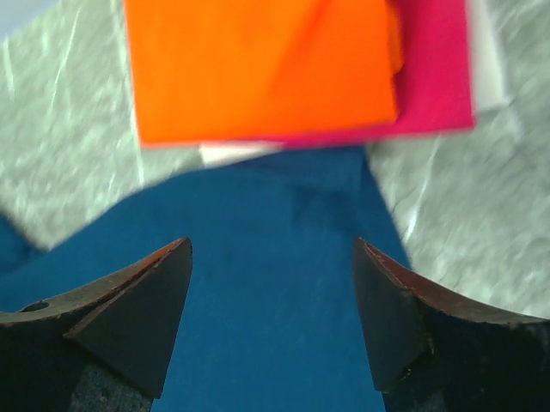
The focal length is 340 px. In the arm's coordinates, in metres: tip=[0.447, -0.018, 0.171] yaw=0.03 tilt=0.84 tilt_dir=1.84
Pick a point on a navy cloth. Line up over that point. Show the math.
Navy cloth: pixel (270, 341)
Going straight down, the gripper lands at: (322, 213)
Error right in the image ~ -0.050 m
Error up in the image ~ -0.126 m
Image right, in the arm's axes = (cos(yaw), sin(yaw)) = (cos(0.03), sin(0.03)) = (1.000, 0.030)
Image up, in the arm's axes = (-sin(yaw), cos(yaw)) = (-0.030, 1.000)
Move = error right * image right + error up * image up = -0.050 * (1.000, 0.030) + (-0.126) * (-0.030, 1.000) = (-0.046, -0.128) m
New position = tip + move = (0.447, -0.018) + (-0.046, -0.128) = (0.401, -0.146) m
Distance to move = sqrt((-0.046)**2 + (-0.128)**2) = 0.136 m
Lined up before moving (within 0.02 m)? 0.136 >= 0.02, so no
